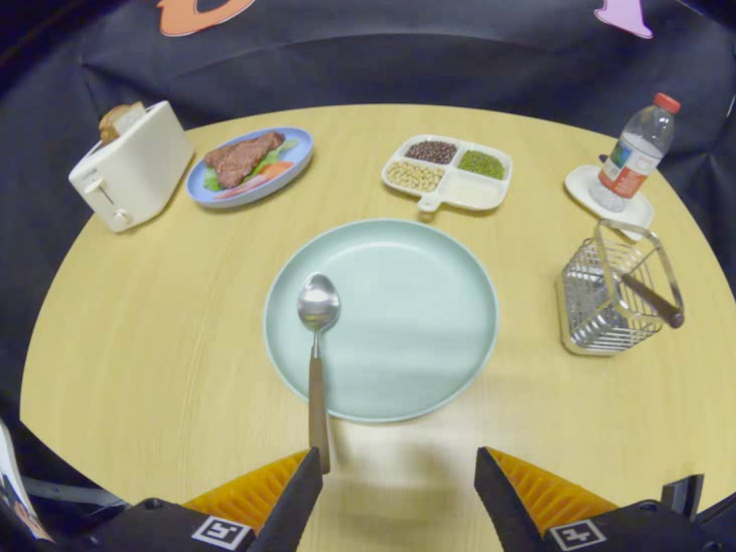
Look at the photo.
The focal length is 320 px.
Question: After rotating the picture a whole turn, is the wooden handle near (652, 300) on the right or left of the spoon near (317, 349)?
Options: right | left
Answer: right

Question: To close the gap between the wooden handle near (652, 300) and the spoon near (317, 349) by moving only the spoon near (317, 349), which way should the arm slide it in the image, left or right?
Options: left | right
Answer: right

